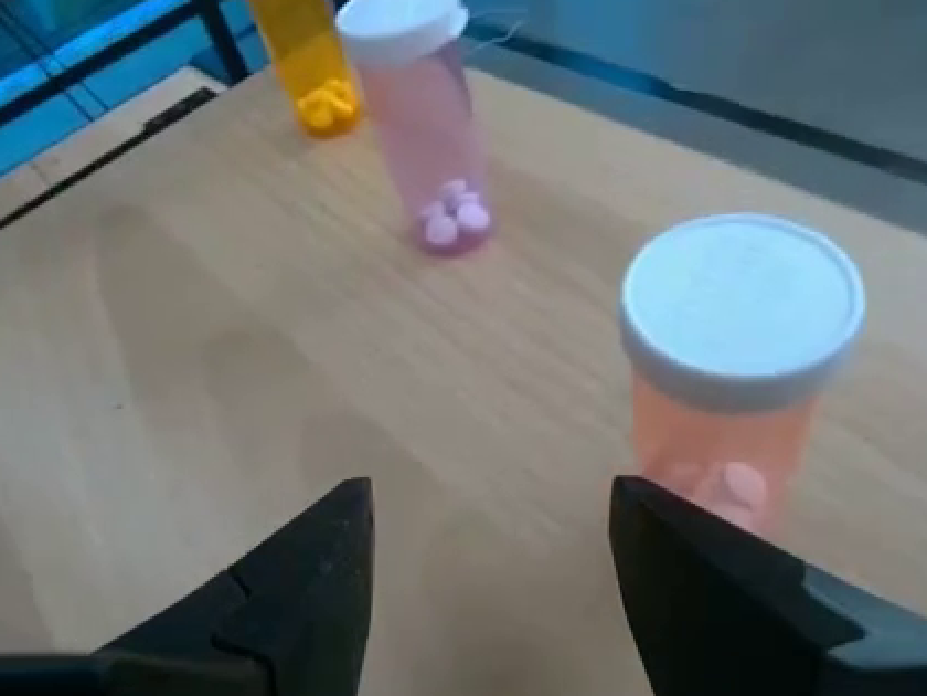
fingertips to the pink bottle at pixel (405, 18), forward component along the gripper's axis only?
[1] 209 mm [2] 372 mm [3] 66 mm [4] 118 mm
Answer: 3
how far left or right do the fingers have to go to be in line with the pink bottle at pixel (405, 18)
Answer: 17 mm left
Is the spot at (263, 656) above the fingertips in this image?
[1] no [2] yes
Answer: 1
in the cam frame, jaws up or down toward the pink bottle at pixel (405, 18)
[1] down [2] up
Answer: 2
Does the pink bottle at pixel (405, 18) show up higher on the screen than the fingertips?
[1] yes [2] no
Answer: 1
